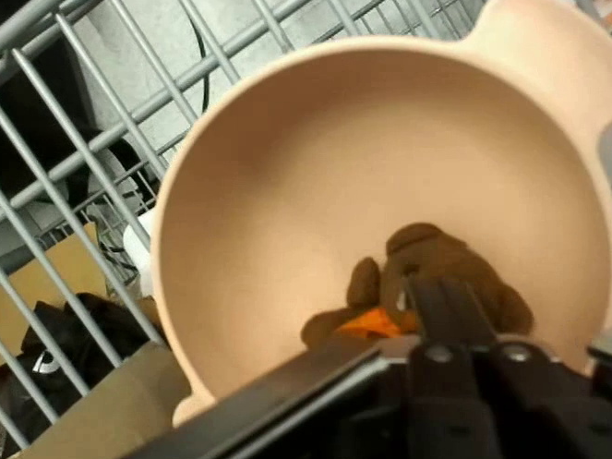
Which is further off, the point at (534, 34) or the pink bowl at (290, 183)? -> When the point at (534, 34) and the pink bowl at (290, 183) are compared by camera distance, the farther is the pink bowl at (290, 183).
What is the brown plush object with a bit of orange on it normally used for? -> Playing or cuddling
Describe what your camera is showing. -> Your gripper is reaching over a peach-colored bowl that holds a brown plush toy with a bit of orange on it, with a metal wire rack beside it.
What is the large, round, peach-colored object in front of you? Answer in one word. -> Bowl
